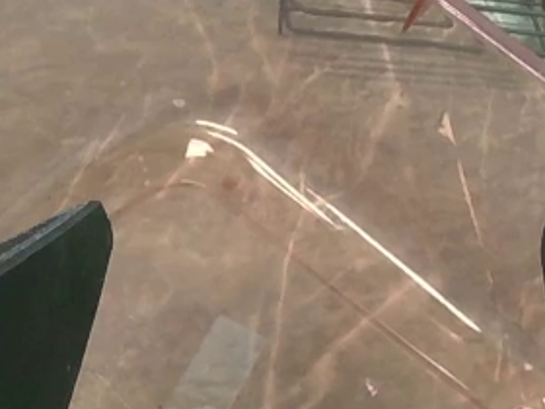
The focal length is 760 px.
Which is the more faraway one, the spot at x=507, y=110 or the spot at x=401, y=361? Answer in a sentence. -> The spot at x=401, y=361 is deeper.
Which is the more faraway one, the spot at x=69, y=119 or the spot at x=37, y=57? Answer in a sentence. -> The spot at x=69, y=119 is deeper.
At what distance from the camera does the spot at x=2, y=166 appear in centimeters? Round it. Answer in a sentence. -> That's 40 centimeters.
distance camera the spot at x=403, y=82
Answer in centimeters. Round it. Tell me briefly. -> Close to 38 centimeters.
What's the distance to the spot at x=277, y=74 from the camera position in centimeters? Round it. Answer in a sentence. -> It's about 43 centimeters away.
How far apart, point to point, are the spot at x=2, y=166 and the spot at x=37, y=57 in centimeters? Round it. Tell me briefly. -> Close to 7 centimeters.
